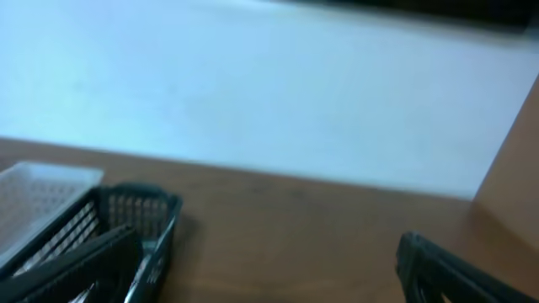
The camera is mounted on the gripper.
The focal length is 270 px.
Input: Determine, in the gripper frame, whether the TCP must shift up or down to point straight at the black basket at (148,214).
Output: down
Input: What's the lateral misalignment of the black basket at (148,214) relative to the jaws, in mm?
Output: 166 mm to the left
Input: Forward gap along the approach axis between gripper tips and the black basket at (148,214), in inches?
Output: 9.3 in
